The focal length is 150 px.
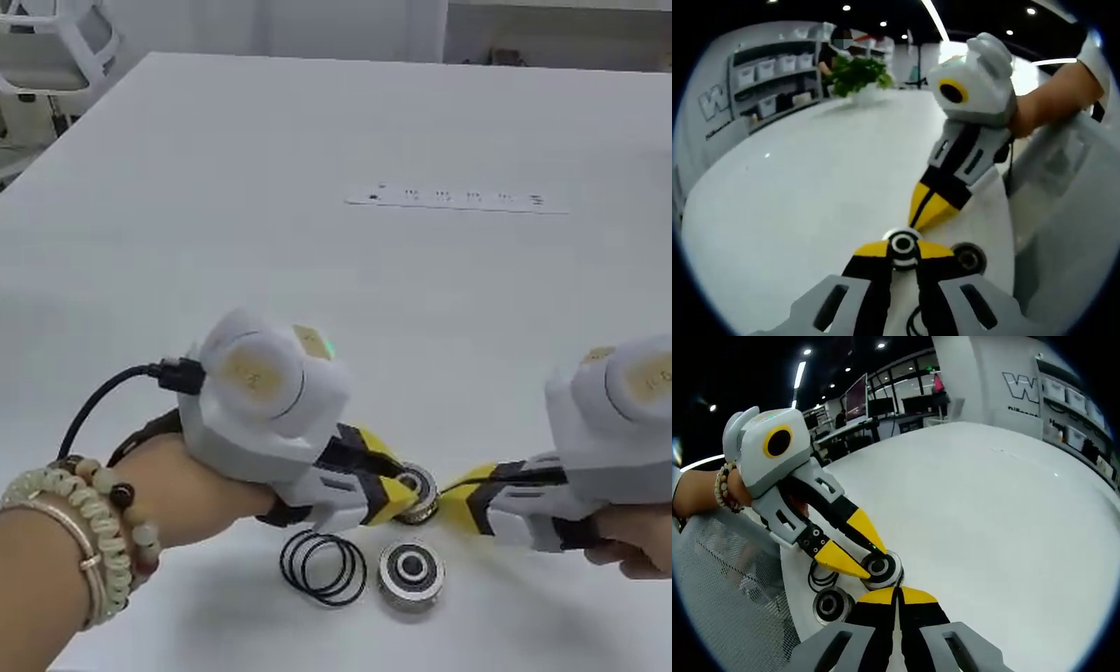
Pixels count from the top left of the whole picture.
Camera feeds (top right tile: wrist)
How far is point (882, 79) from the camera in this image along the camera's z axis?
2.081 ft

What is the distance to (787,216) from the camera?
0.521 ft

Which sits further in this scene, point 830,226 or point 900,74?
point 900,74

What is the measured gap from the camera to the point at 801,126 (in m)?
0.510

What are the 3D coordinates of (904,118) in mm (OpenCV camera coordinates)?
(16, -189, 505)

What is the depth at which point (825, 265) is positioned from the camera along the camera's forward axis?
115 mm

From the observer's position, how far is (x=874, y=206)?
0.185 m

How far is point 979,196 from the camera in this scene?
7.72 inches

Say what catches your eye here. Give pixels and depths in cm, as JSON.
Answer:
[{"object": "plant", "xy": [857, 74], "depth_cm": 57.6}]

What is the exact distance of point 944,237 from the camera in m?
0.148

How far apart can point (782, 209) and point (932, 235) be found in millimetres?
214

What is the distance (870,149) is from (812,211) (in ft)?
0.593

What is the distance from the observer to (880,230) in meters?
0.155

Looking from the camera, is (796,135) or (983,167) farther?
(796,135)

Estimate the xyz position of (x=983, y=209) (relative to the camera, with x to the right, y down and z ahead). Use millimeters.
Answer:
(114, 51, 176)

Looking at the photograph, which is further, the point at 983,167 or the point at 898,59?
the point at 898,59

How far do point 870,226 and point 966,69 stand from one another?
0.178 meters

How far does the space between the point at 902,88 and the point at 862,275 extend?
197.8 cm
